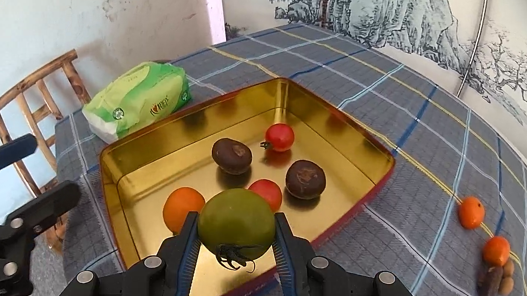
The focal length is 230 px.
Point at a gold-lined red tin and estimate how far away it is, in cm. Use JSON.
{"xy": [309, 99], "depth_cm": 25.6}
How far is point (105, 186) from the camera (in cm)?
17.9
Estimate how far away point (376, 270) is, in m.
0.158
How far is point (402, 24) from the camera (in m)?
0.448
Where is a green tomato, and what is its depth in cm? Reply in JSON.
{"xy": [236, 223], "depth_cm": 10.0}
